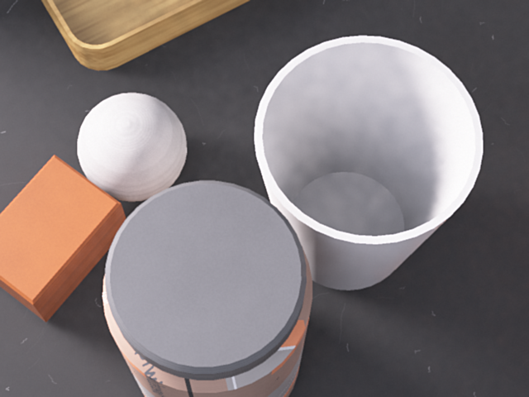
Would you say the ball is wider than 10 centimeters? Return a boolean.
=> false
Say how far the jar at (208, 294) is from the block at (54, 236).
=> 14 centimeters
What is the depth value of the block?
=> 47 centimeters
